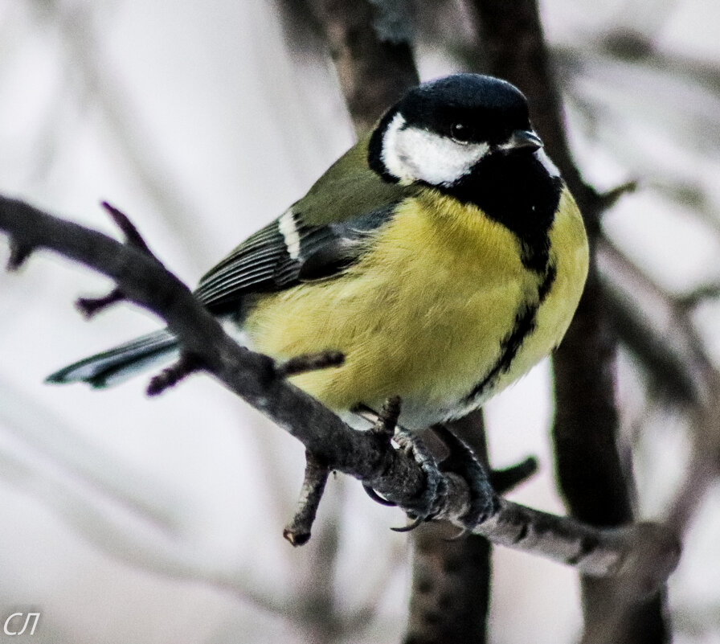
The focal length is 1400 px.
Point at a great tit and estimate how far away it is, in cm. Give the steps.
Pixel: (405, 263)
Opposite edges: (51, 379), (566, 186)
Span in pixels = √((566 − 51)² + (379 − 186)²) = 550 px
Actual span ≈ 11.8 cm
Depth = focal length × actual span ÷ span in pixels = 1400 × 11.8 ÷ 550 = 30.0 cm
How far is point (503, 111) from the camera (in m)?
0.297
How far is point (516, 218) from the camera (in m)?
0.299
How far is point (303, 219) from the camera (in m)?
0.328
